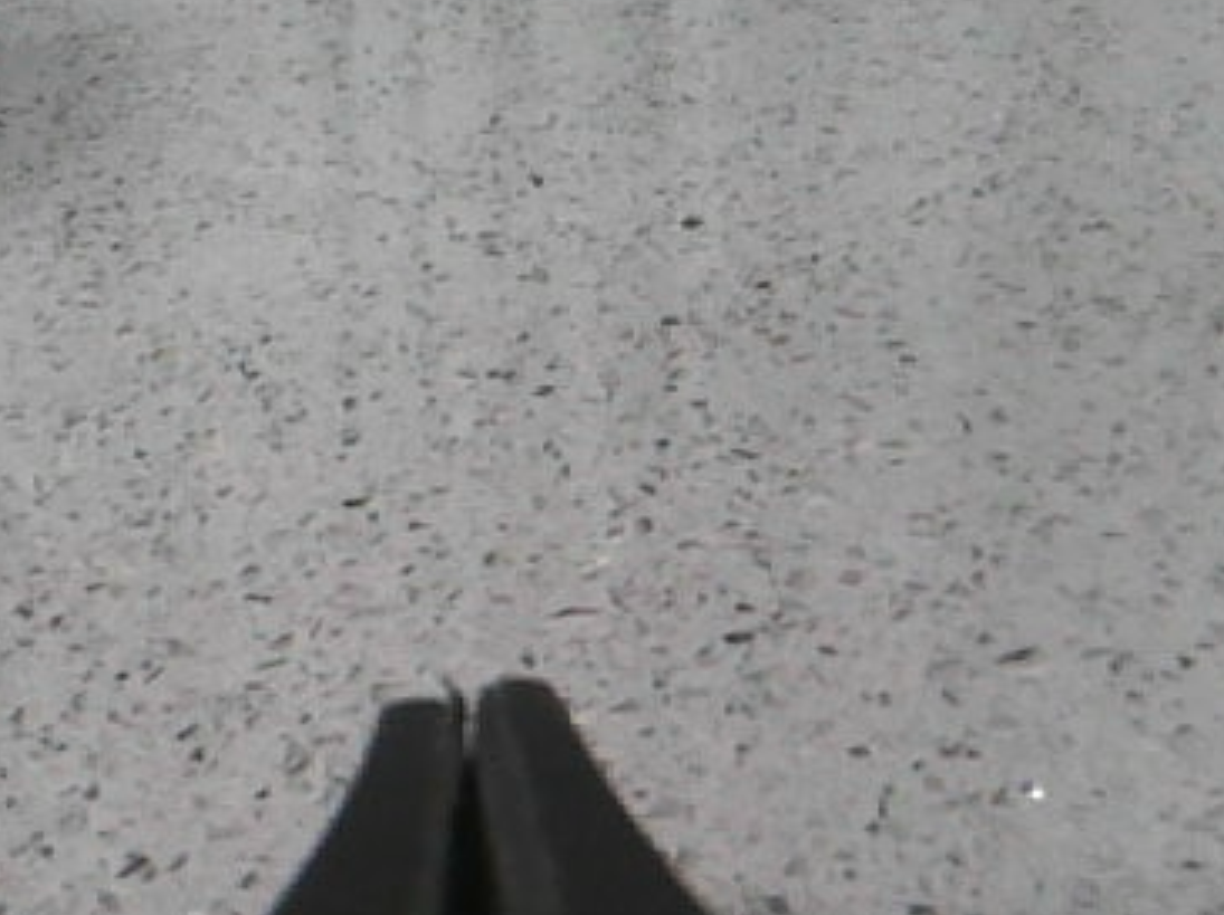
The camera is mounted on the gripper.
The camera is 133mm above the work surface.
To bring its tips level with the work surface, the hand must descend 37mm.
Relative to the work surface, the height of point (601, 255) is 0mm.
